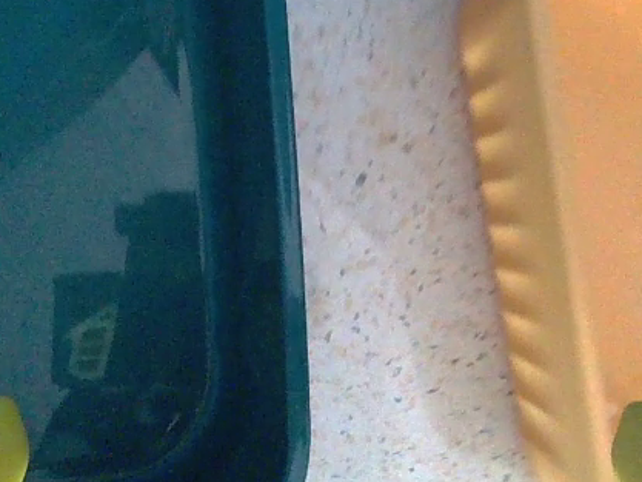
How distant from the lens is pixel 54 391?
0.623 feet

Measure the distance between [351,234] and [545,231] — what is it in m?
0.068

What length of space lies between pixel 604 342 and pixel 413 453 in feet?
0.285

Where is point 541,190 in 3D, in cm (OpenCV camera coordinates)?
(6.3, -1.5, 17.3)

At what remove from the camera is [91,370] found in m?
0.193

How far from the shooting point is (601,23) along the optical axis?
0.235 meters

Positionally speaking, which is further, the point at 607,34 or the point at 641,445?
the point at 607,34

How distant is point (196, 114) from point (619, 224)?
16.8 cm

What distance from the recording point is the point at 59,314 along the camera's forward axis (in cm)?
19.0

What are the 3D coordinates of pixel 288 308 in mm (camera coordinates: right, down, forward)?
(-8, 16, 142)

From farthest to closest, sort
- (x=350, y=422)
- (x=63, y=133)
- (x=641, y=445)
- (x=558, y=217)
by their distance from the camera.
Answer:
(x=350, y=422) → (x=63, y=133) → (x=558, y=217) → (x=641, y=445)

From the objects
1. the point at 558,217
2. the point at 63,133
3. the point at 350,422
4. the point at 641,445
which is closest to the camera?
the point at 641,445

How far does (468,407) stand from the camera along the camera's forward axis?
22.8cm

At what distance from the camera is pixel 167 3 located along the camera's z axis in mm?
196

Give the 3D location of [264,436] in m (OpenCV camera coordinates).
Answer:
(-0.015, 0.053, 0.165)

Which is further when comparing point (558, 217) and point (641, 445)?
point (558, 217)

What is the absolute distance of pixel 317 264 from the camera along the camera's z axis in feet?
0.697

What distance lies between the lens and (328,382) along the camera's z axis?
215mm

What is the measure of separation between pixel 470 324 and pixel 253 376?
9.2 cm

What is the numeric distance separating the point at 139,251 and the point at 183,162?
33 mm

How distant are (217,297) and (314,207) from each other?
0.151 feet

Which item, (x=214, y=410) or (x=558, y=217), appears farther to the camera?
(x=214, y=410)

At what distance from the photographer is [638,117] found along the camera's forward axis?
23.9 cm
